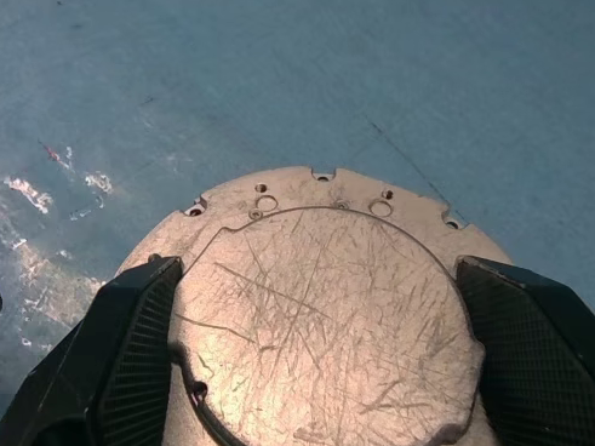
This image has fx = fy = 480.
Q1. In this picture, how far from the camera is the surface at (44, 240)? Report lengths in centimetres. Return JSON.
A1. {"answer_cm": 13.8}

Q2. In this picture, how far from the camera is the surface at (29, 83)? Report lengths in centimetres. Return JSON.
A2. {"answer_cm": 17.0}

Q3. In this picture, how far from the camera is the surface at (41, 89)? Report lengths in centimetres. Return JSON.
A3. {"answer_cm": 17.0}

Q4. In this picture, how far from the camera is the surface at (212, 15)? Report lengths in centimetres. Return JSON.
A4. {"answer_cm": 20.3}

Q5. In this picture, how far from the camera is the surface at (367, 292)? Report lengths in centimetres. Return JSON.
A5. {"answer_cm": 9.6}

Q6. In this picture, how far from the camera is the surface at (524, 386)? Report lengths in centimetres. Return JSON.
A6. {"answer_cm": 7.9}

